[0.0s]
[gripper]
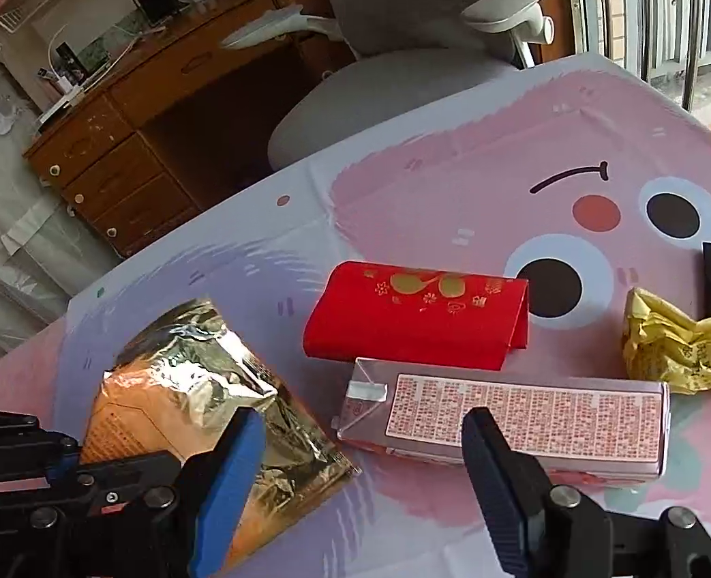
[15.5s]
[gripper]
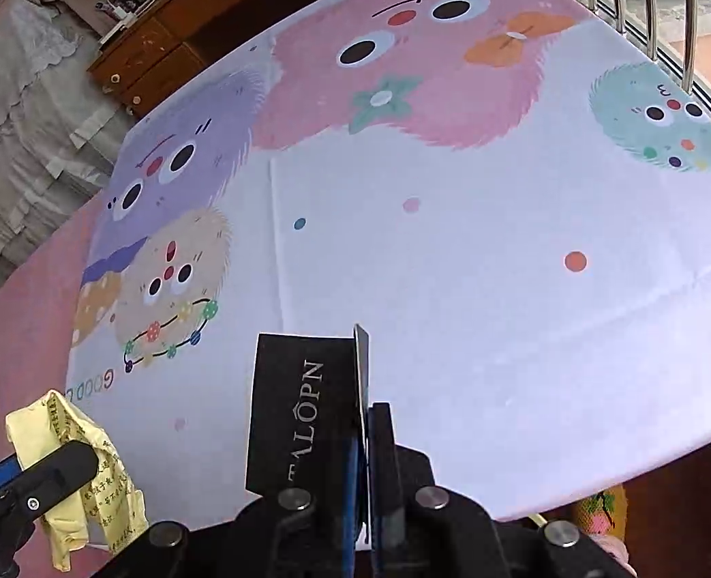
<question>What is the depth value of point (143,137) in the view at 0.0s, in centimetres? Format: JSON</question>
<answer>{"result_cm": 106.8}</answer>
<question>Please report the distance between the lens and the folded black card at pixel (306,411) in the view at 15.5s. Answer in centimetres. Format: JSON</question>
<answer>{"result_cm": 12.9}</answer>
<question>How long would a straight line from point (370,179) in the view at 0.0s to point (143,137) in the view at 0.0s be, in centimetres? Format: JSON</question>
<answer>{"result_cm": 104.7}</answer>
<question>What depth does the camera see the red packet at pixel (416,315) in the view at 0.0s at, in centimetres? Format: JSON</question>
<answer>{"result_cm": 17.4}</answer>
